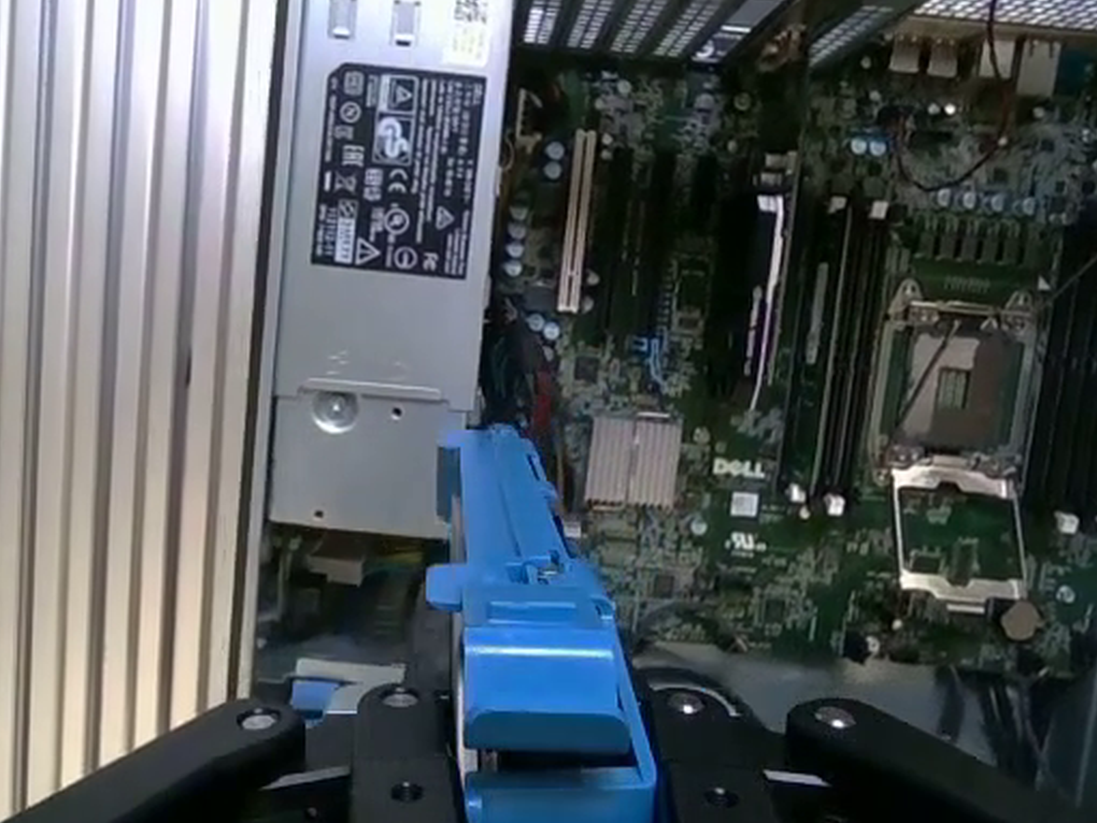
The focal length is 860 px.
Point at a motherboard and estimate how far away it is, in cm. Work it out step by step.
Location: (809, 325)
Opposite edges: (790, 653), (828, 74)
Size in pixels = √((828 - 790)² + (653 - 74)²) = 580 px
Physical size ≈ 29.3 cm
Depth = focal length × physical size / size in pixels = 860 × 29.3 / 580 = 43.4 cm
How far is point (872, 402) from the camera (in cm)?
42.6
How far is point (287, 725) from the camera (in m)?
0.109
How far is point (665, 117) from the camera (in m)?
0.418
